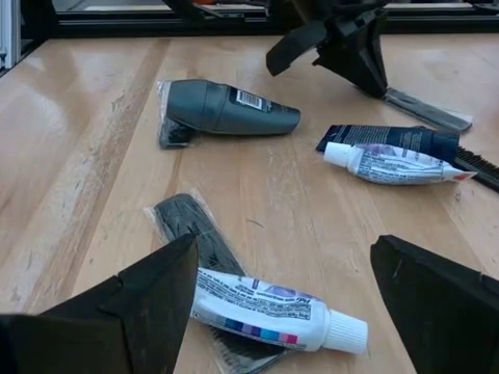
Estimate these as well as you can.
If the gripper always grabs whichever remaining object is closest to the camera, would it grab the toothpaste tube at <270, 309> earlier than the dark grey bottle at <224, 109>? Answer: Yes
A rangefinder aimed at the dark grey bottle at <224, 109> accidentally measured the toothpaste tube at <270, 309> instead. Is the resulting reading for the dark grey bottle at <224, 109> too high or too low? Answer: Too low
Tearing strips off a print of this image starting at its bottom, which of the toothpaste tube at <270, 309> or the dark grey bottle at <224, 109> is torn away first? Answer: The toothpaste tube
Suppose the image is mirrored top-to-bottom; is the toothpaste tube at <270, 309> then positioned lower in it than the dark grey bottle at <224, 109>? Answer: No
